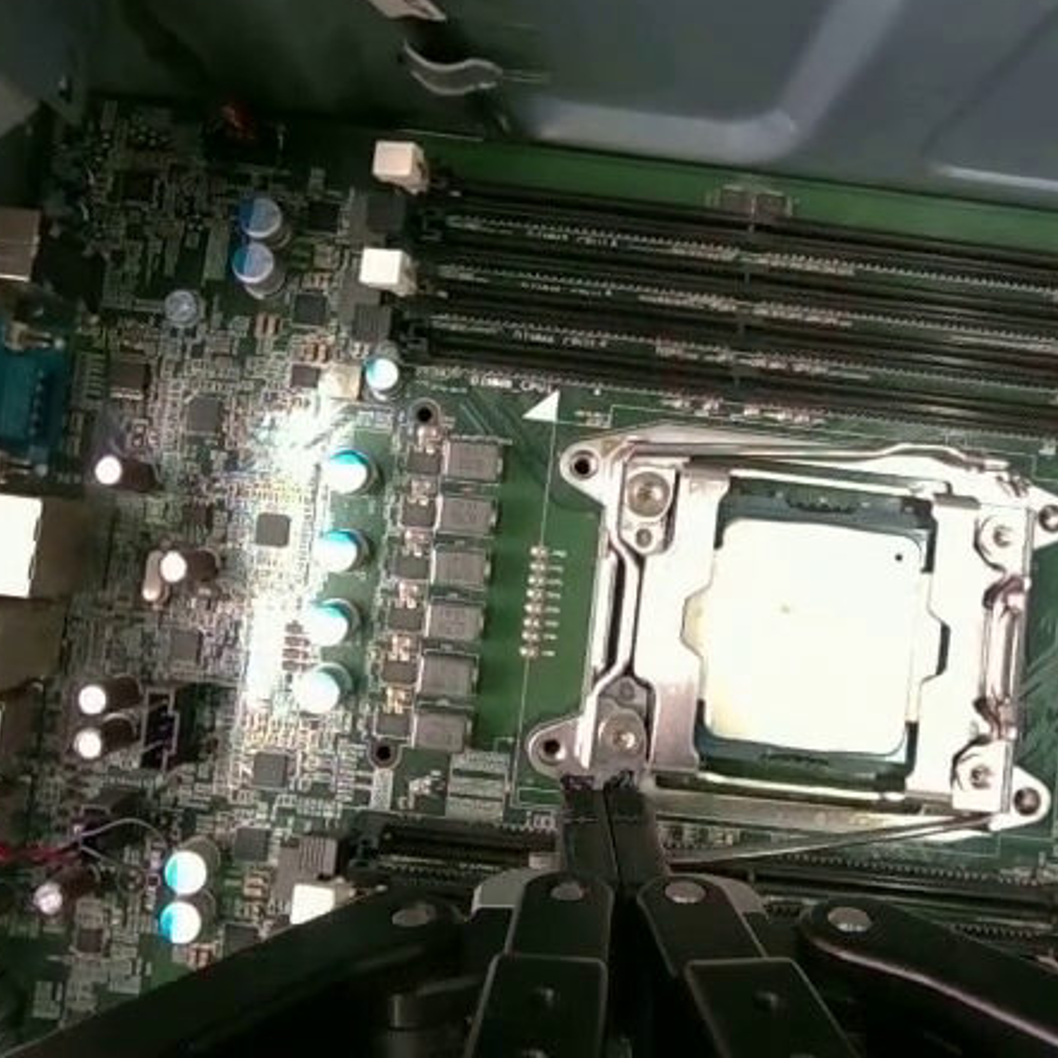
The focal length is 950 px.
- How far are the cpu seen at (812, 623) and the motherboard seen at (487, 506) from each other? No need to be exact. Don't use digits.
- sixty-six millimetres
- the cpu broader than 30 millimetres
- yes
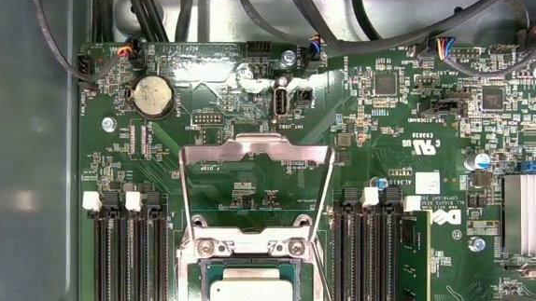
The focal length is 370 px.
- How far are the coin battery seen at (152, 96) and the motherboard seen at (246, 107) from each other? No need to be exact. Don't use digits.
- forty-nine millimetres
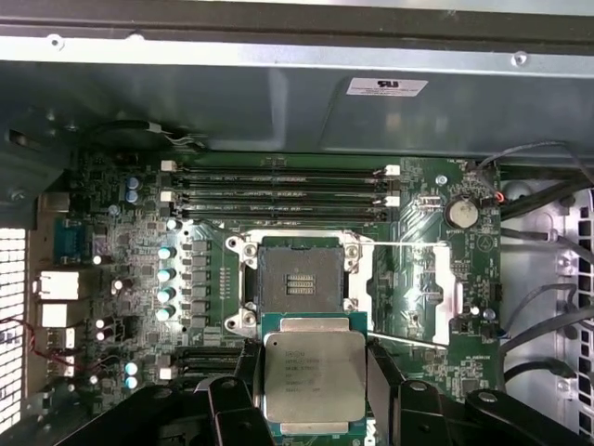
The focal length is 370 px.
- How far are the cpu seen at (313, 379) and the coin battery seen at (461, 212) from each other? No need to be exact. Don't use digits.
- one hundred sixty-nine millimetres
